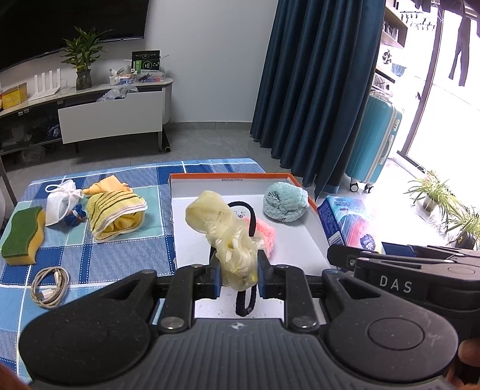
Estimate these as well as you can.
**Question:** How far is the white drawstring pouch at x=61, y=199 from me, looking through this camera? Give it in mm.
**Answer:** 256 millimeters

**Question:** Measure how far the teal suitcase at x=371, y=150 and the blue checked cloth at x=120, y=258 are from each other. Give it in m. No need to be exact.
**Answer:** 1.31 meters

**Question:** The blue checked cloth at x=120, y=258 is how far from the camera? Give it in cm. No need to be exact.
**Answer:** 26 centimeters

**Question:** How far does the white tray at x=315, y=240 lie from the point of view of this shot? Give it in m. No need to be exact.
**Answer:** 0.34 meters

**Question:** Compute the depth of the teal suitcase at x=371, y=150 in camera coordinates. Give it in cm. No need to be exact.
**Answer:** 112 centimeters

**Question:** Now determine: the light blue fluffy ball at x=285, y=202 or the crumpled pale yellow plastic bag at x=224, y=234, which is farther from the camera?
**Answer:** The light blue fluffy ball

